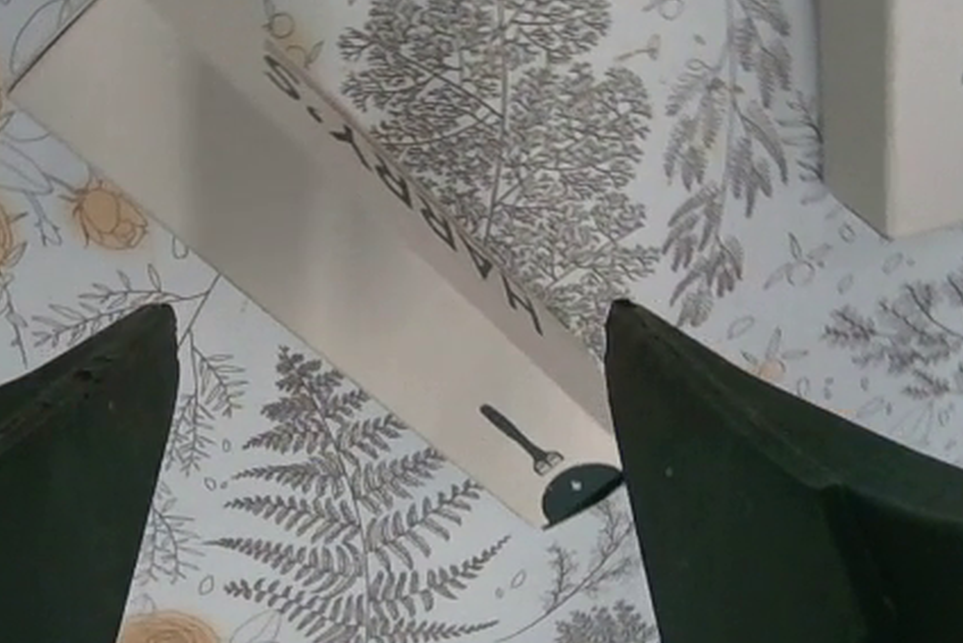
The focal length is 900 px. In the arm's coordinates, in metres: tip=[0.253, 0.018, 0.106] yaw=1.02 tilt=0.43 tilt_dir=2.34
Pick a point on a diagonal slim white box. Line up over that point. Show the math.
Diagonal slim white box: at (319, 248)
Spot straight below the gripper: (369, 208)
Offset right in the image ≈ -0.011 m
Offset up in the image ≈ -0.008 m
Image right, in the arm's axes = (cos(yaw), sin(yaw)) = (cos(1.02), sin(1.02)) = (0.523, 0.852)
Image up, in the arm's axes = (-sin(yaw), cos(yaw)) = (-0.852, 0.523)
Move = offset right × image right + offset up × image up = -0.011 × (0.523, 0.852) + (-0.008) × (-0.852, 0.523) = (0.001, -0.014) m
Goal = tip + move = (0.253, 0.018) + (0.001, -0.014) = (0.254, 0.004) m
Length of the move = √(0.001² + (-0.014)²) = 0.014 m
Lined up to begin with (within 0.02 m)? 0.014 < 0.02, so yes
